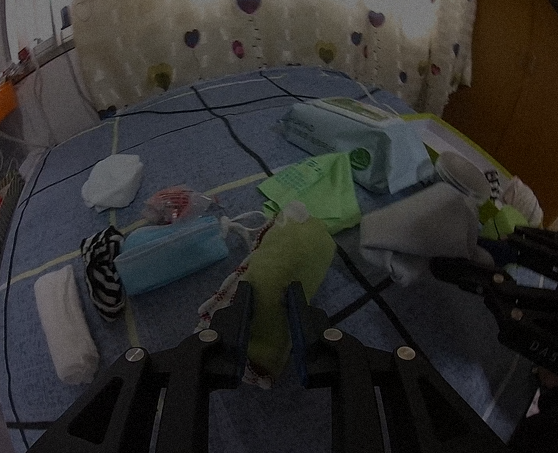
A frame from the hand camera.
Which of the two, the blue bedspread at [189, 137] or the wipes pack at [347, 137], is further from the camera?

blue bedspread

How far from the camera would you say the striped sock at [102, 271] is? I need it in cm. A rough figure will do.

14

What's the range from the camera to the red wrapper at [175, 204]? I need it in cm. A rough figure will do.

17

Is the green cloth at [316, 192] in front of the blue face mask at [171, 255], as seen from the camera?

No

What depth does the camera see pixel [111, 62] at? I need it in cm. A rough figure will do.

31

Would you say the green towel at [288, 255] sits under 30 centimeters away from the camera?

Yes

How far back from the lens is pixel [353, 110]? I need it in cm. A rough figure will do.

23

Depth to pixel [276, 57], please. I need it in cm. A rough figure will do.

52

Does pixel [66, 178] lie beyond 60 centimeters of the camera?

No

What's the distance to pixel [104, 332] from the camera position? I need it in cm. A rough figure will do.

13

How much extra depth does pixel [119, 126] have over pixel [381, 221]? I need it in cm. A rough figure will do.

20

